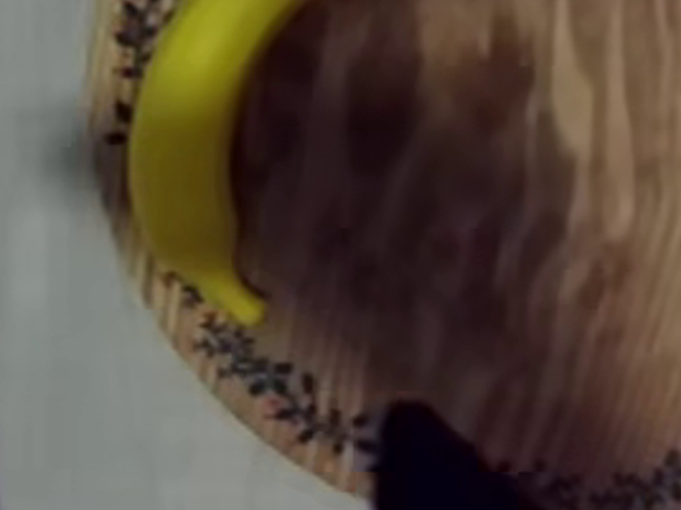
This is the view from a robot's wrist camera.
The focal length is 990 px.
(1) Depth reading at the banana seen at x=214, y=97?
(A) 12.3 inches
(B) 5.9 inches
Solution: (A) 12.3 inches
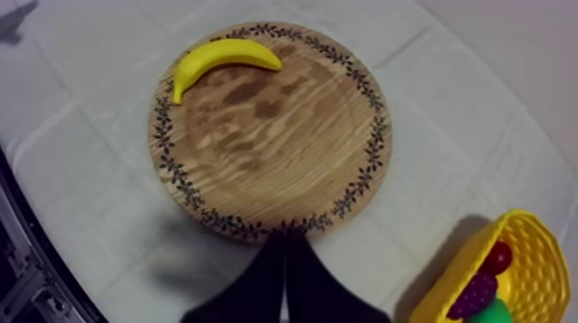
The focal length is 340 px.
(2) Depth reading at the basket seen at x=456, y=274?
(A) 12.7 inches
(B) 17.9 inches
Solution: (A) 12.7 inches
